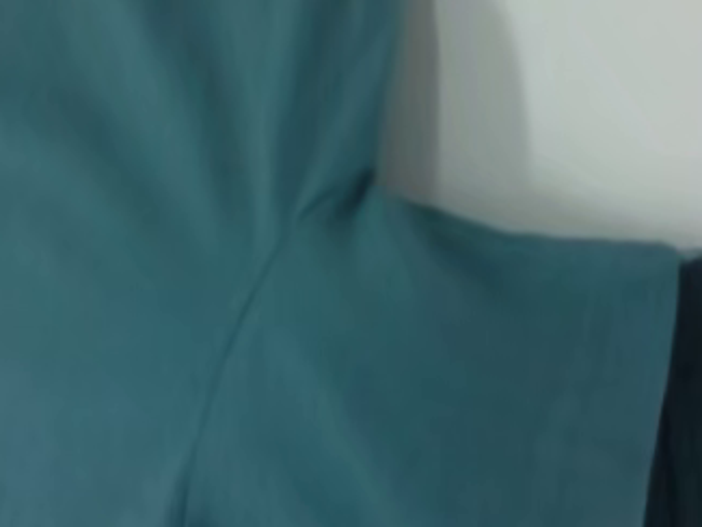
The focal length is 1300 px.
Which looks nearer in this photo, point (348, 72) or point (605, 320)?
point (605, 320)

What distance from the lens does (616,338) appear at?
0.955 ft

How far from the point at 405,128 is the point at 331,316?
0.06m

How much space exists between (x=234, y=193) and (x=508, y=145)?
0.08 metres

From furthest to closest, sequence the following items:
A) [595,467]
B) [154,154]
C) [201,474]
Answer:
[154,154], [201,474], [595,467]

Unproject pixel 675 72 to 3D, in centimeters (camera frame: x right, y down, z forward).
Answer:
(7.9, -4.7, 32.5)

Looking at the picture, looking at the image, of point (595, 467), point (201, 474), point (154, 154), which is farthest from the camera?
point (154, 154)

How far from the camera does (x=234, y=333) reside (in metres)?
0.34

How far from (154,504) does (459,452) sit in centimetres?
8.6

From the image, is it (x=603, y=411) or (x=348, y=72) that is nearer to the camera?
(x=603, y=411)

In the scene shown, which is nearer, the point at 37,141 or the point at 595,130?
the point at 595,130

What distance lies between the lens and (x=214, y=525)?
0.32 m

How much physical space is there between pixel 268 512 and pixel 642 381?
3.68 inches

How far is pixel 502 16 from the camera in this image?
0.35m

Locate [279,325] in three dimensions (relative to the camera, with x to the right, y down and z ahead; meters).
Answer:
(-0.018, 0.016, 0.334)

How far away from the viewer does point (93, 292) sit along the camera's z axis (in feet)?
1.22

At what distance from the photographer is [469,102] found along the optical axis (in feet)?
1.14

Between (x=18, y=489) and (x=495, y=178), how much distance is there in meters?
0.16

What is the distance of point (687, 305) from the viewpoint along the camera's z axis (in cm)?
29.5

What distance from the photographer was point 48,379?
37.3 centimetres

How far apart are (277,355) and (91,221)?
0.09m

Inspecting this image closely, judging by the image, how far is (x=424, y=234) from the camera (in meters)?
0.33

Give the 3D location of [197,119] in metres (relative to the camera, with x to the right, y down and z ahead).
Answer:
(-0.045, -0.042, 0.381)
